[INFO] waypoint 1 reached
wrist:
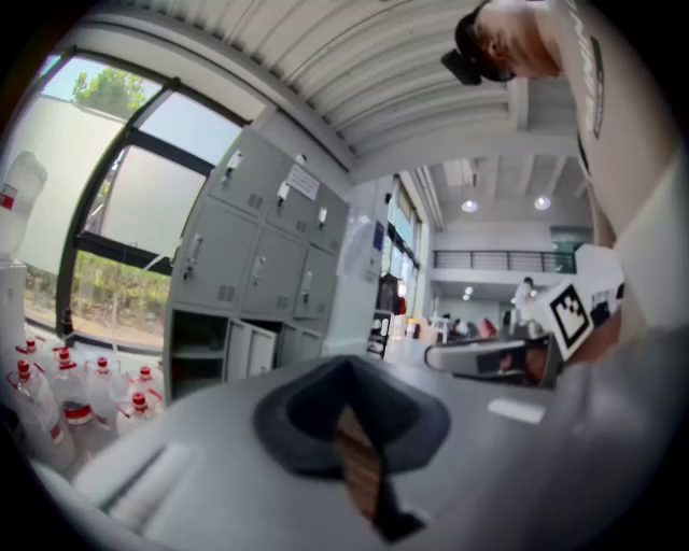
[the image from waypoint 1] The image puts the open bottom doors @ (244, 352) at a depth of 58.1cm.
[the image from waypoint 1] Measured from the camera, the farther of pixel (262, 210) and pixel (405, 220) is pixel (405, 220).
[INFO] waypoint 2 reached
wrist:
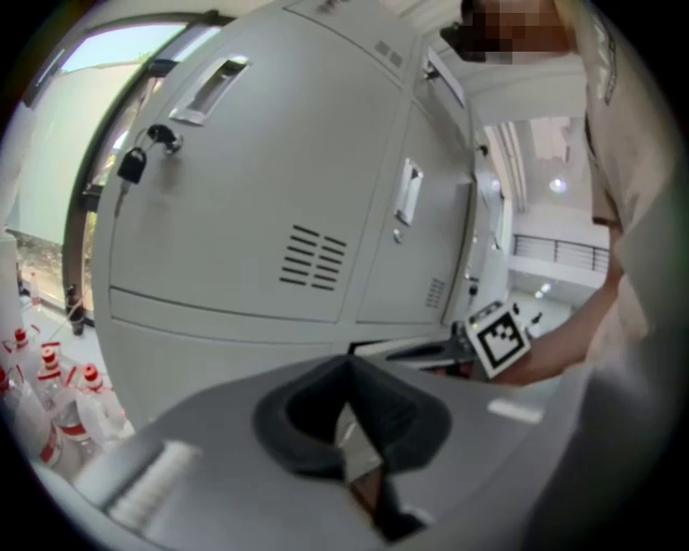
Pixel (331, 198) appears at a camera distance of 17.2cm.
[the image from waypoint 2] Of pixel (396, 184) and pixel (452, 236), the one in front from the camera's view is pixel (396, 184).
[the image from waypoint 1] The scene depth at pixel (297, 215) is 87.8cm.
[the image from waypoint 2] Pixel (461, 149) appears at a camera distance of 31.9cm.
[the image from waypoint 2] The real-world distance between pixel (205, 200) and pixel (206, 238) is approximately 3.4cm.
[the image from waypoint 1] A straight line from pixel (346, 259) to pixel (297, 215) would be 57.3cm long.
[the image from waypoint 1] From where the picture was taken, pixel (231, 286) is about 63.0cm away.
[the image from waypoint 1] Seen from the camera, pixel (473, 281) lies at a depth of 502.9cm.
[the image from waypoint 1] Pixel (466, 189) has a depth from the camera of 445.5cm.
